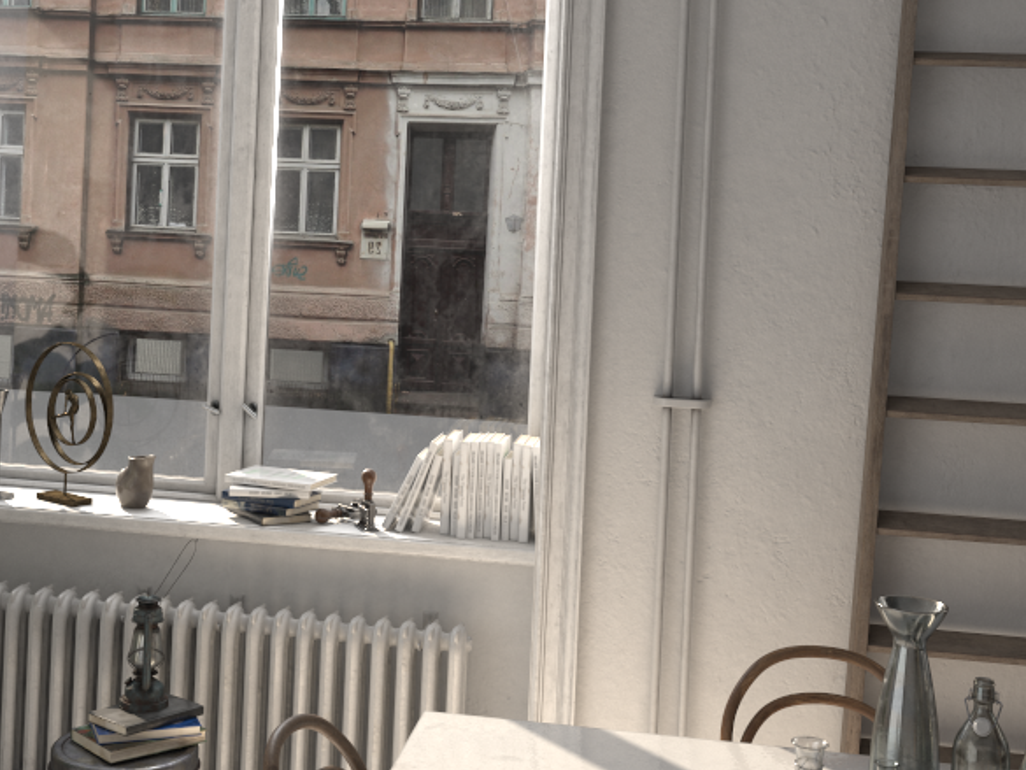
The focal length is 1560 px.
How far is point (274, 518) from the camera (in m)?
4.07
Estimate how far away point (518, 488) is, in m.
3.99
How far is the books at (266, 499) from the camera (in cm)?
407.4
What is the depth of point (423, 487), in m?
3.97
